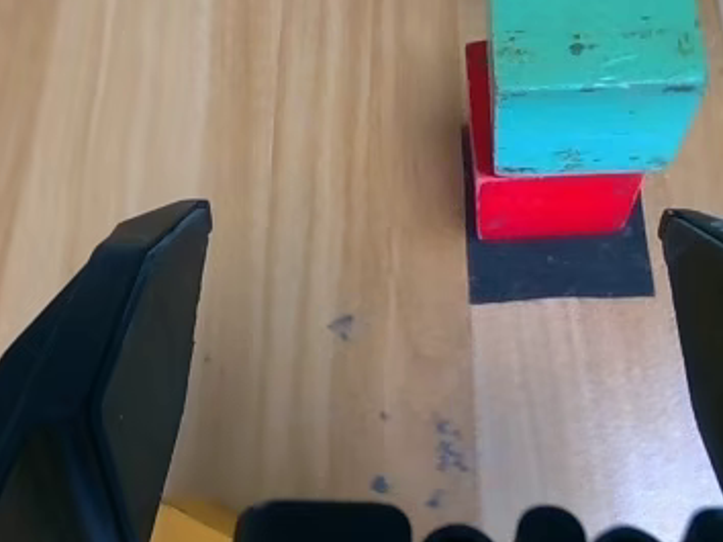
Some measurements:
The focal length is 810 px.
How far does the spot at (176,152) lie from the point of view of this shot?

The depth is 260 mm.

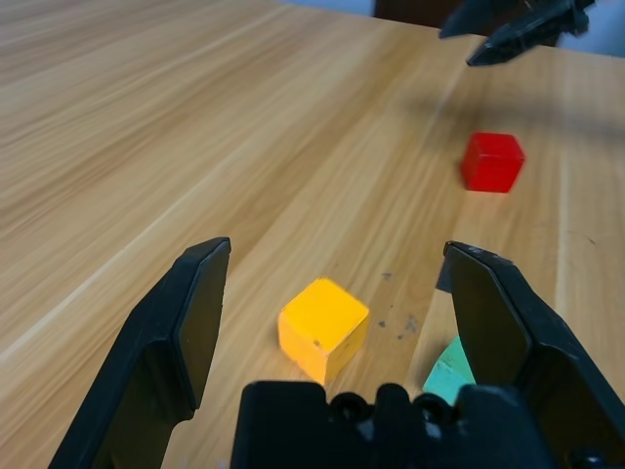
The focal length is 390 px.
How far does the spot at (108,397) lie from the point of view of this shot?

The depth is 65 mm.

